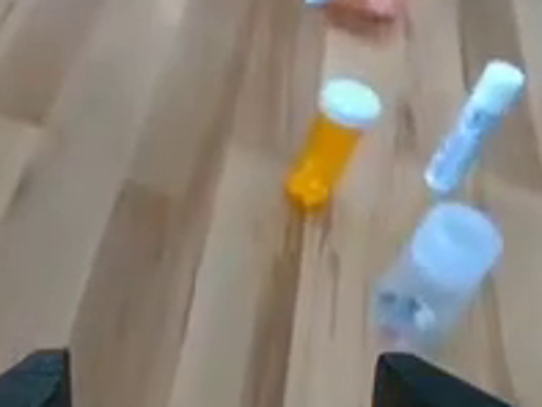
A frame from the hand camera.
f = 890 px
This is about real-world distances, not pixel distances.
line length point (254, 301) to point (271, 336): 19 mm
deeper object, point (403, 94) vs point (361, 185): Point (403, 94)
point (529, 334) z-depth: 421 mm
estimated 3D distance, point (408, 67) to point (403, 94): 33 mm
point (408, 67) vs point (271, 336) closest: Point (271, 336)
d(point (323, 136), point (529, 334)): 130 mm
